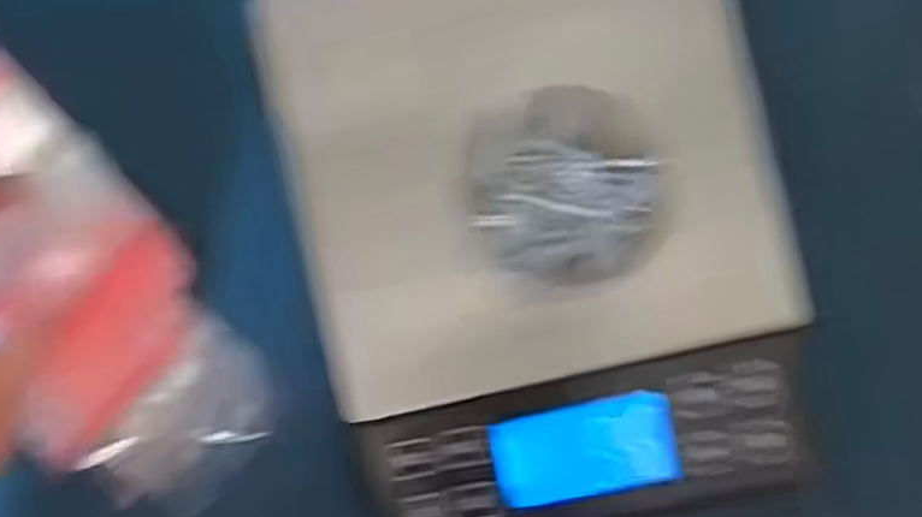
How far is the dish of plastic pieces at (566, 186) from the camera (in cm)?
30.4
